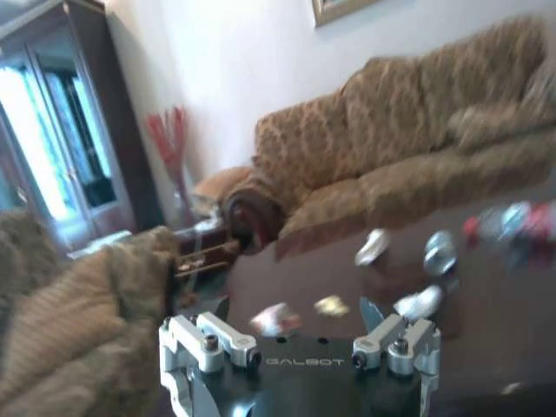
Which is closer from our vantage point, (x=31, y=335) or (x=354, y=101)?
(x=31, y=335)

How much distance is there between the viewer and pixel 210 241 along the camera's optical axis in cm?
187.8

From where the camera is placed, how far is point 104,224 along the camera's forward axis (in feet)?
8.29

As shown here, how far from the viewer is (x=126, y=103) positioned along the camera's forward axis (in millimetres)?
2601

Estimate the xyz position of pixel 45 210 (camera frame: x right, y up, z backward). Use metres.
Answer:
(-2.203, -0.002, -2.605)

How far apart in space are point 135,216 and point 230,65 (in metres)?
1.31

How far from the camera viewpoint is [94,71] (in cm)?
229.6

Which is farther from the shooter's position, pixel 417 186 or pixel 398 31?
pixel 398 31

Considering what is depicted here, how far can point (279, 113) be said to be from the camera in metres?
2.23

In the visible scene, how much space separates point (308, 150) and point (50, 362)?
172.5 cm

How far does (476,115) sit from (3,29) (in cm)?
350.5

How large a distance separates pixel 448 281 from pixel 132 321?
1.18m

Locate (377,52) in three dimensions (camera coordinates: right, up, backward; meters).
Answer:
(0.773, 0.955, -2.262)

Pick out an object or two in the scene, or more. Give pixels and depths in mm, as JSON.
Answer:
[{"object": "blurred bottle", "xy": [512, 225], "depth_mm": 677}, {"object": "scraps", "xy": [374, 245], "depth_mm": 809}]

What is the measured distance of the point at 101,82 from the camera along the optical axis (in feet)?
7.70

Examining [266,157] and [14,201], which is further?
[14,201]

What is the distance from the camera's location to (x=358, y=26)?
2258 millimetres

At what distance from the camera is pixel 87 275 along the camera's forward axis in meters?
1.25
